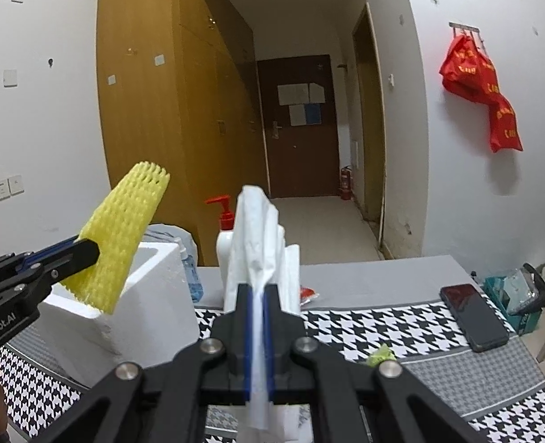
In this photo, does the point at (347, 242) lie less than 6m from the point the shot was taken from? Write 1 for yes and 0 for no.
1
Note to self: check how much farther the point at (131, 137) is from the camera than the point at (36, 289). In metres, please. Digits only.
1.327
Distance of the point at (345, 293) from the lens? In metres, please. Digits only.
0.484
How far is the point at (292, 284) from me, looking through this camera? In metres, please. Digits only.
0.138
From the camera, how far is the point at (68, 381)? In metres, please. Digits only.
0.277
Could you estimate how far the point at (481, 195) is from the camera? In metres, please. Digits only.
1.149
